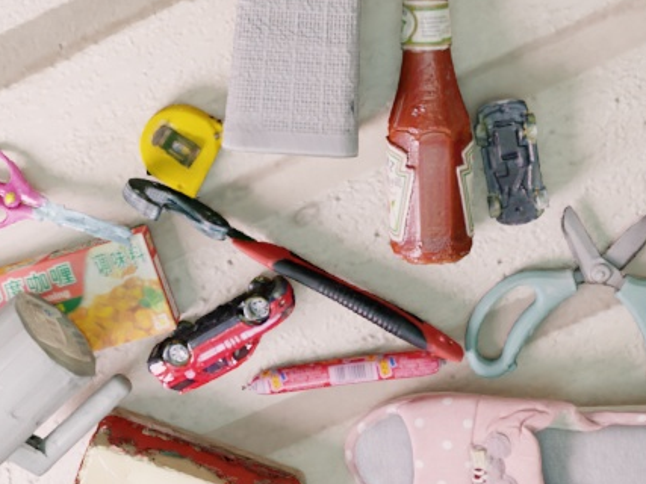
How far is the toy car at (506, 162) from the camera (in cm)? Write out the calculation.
Opposite edges: (500, 99), (519, 225)
True size ~ 8.8 cm
Apparent size = sqrt((519 - 500)**2 + (225 - 99)**2) = 127 px
Focal length ~ 1390 px
Distance = focal length * true size / apparent size = 1390 * 8.8 / 127 = 96.3 cm
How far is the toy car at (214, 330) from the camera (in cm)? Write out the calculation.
Opposite edges: (151, 374), (294, 290)
True size ~ 12.0 cm
Apparent size = sqrt((294 - 151)**2 + (374 - 290)**2) = 166 px
Distance = focal length * true size / apparent size = 1390 * 12.0 / 166 = 100.5 cm
